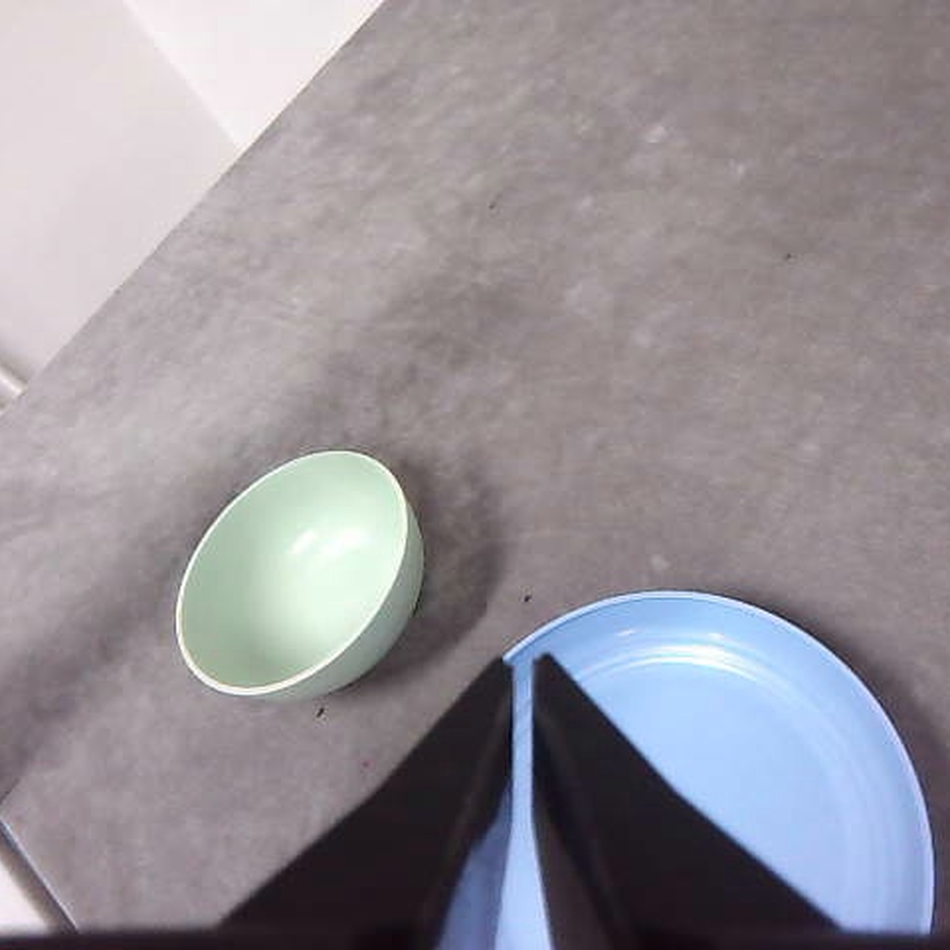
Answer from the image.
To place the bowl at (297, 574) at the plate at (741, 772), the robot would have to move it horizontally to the right in the image.
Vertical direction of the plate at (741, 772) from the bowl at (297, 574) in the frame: down
